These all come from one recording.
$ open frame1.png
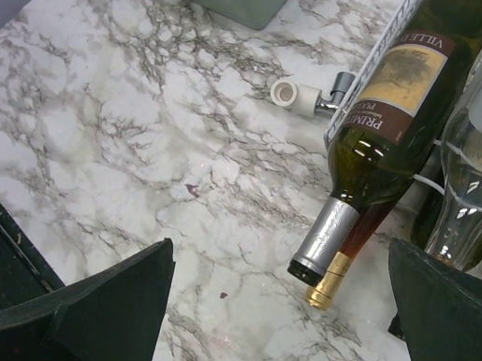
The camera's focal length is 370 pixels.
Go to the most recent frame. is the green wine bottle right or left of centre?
Right

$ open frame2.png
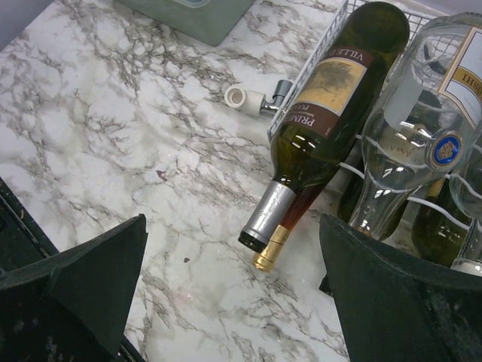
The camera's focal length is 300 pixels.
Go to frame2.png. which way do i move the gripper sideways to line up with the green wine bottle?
Right

